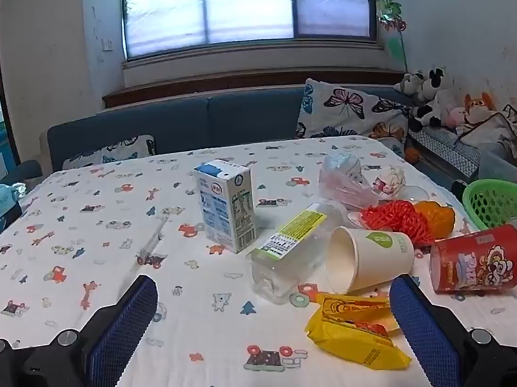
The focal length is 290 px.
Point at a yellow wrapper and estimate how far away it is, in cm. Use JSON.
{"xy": [342, 327], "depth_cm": 21.4}
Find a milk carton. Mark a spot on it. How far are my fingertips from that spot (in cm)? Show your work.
Where the fingertips would meet: at (269, 272), depth ~ 13.1 cm
Milk carton: at (226, 196), depth ~ 33.4 cm
Ahead = object depth - fingertip depth = 33.4 - 13.1 = 20.3 cm
Right of the fingertips ~ -5.1 cm
Down from the fingertips ~ -3.6 cm
Distance = sqrt(ahead**2 + right**2 + down**2) = sqrt(20.3**2 + (-5.1)**2 + (-3.6)**2) = 21.2 cm
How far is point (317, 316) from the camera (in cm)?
23.6
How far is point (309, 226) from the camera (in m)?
0.322
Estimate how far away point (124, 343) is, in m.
0.077
